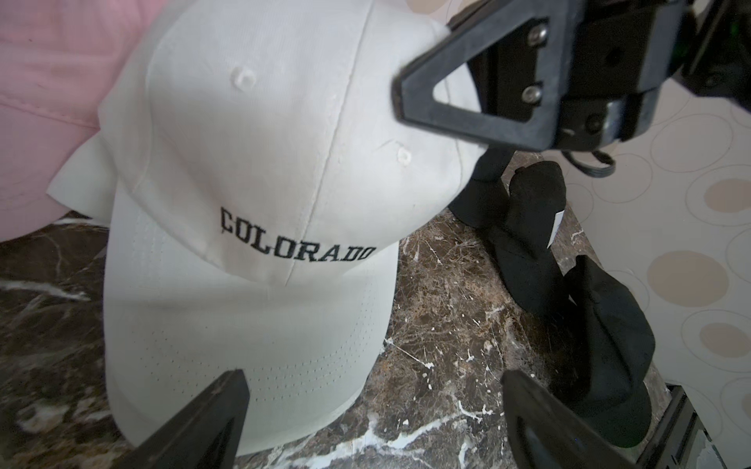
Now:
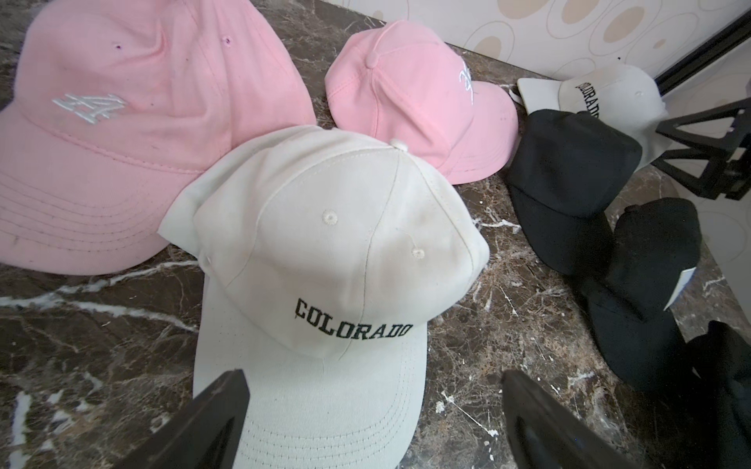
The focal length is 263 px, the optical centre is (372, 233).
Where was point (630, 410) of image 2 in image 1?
[532, 332]
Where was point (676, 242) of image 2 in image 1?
[550, 191]
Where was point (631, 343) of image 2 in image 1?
[528, 278]
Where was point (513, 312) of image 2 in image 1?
[438, 261]
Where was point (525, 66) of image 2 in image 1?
hidden
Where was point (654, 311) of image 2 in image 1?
[541, 249]
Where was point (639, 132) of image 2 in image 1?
hidden
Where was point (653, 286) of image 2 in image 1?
[538, 226]
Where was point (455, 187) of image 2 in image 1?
hidden
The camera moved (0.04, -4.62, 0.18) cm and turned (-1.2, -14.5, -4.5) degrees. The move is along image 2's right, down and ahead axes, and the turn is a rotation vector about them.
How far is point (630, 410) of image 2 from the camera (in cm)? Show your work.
In image 1: (532, 332)
Lens distortion: small, but non-square pixels can throw off triangulation
Depth ~ 29.3 cm
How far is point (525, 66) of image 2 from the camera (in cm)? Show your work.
In image 1: hidden, so can't triangulate
Depth ~ 54.5 cm
